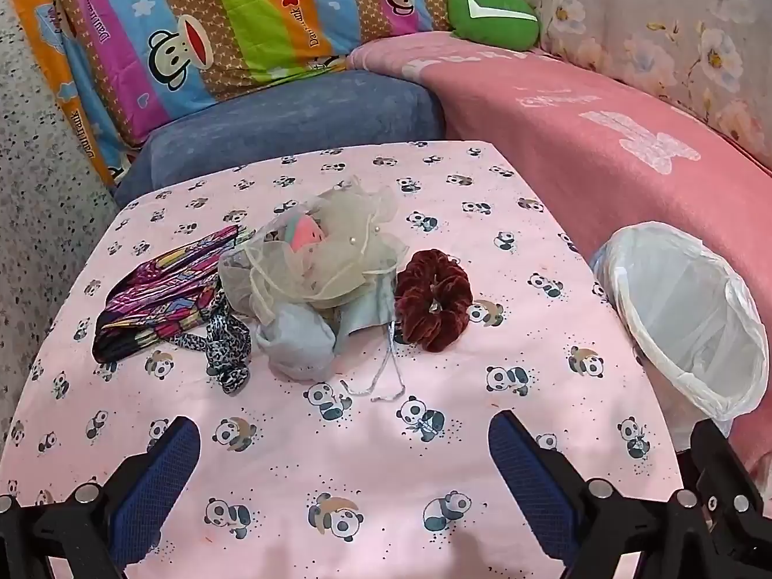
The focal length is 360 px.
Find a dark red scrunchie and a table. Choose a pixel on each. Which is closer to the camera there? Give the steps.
Dark red scrunchie: pixel (434, 300), depth ~ 29.0 cm
Table: pixel (341, 544), depth ~ 19.4 cm
Depths: 19.4 < 29.0
Closer: table
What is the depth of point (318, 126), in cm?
72.4
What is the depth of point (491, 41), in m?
0.939
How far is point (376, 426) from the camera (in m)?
0.247
